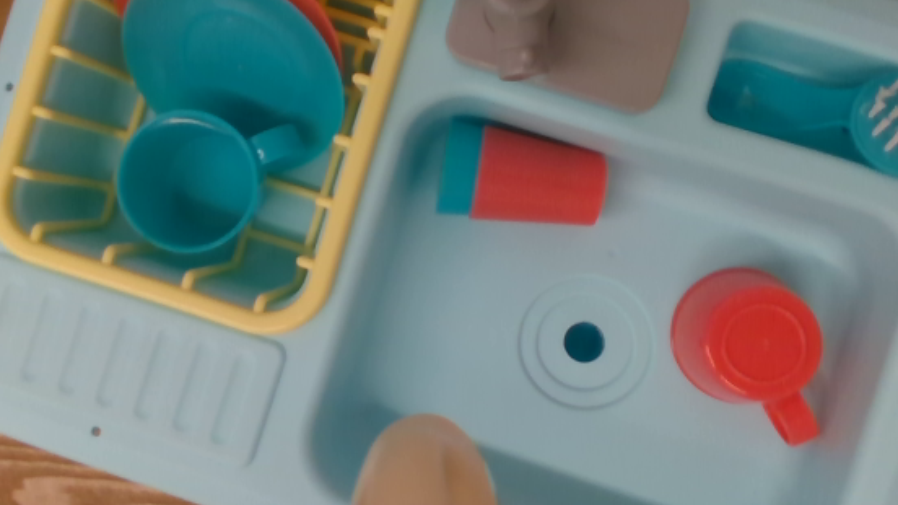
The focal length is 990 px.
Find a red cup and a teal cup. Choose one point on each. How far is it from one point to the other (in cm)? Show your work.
Red cup: at (745, 336), depth ≈ 39.6 cm
Teal cup: at (189, 178), depth ≈ 44.9 cm
Gap in the image plane ≈ 24.3 cm
Depth gap = 44.9 - 39.6 = 5.3 cm
Total distance = √(gap in the image plane² + depth gap²) = √(24.3² + 5.3²) = 24.9 cm
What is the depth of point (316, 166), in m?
0.449
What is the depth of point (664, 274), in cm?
44.1
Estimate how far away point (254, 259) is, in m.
0.451
